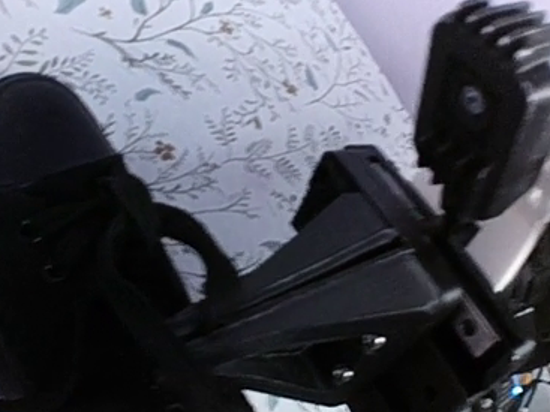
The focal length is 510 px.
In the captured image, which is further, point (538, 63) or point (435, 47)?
point (435, 47)

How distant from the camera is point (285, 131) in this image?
1.293 ft

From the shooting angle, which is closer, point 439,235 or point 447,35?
point 447,35

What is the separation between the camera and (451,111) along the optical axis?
125 millimetres

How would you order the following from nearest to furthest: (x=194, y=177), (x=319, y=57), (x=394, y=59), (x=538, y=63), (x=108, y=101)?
(x=538, y=63) < (x=108, y=101) < (x=194, y=177) < (x=319, y=57) < (x=394, y=59)

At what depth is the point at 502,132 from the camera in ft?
0.36

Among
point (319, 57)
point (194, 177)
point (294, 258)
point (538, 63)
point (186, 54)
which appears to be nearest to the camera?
point (538, 63)

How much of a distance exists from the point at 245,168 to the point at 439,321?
0.678 ft

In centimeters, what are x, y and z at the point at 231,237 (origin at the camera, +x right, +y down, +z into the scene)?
(-2.5, 1.8, 29.6)

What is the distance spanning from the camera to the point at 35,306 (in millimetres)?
155

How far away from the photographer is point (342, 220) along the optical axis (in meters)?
0.16

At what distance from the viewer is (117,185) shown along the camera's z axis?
0.605 ft

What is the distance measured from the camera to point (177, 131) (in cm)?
30.0

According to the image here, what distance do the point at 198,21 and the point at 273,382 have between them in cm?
29.7

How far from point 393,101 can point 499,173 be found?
0.54 m

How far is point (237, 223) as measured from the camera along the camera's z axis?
30.6 centimetres

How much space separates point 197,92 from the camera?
33.1 centimetres

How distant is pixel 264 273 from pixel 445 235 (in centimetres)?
6.5

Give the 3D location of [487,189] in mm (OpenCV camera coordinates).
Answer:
(54, -4, 122)

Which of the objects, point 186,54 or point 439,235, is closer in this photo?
point 439,235

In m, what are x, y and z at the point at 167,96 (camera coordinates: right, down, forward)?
(-0.066, -0.068, 0.307)

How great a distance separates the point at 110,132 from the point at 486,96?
202 millimetres
